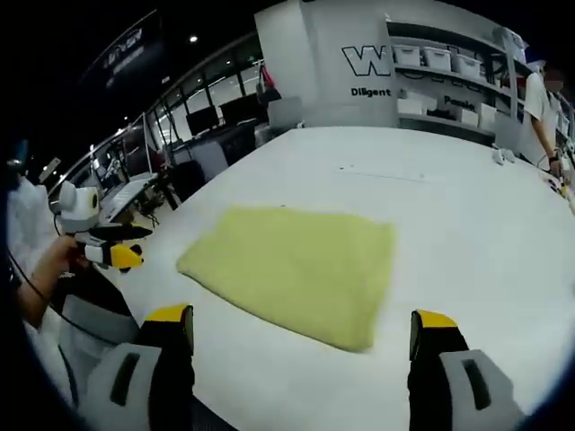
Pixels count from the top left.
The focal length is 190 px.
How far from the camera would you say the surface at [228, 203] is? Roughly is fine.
48 centimeters
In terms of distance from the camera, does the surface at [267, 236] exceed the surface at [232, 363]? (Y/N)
Y
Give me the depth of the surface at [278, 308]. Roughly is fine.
23 centimeters
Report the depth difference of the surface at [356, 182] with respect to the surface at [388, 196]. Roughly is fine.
7 centimeters
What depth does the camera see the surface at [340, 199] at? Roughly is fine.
39 centimeters
